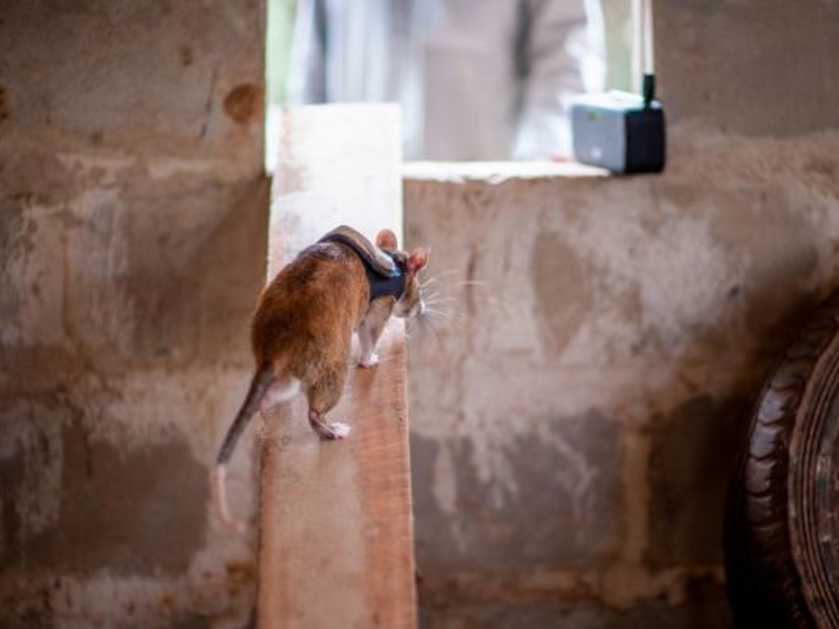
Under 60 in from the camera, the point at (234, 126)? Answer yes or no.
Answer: no
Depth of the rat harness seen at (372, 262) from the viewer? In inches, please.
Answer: about 60.8 in
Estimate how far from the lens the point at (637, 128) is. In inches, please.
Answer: about 76.7 in
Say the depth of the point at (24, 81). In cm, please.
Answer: about 191.3 cm
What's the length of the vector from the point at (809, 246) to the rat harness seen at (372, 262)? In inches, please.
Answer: about 29.9 in
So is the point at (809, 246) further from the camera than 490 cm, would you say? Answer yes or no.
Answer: no
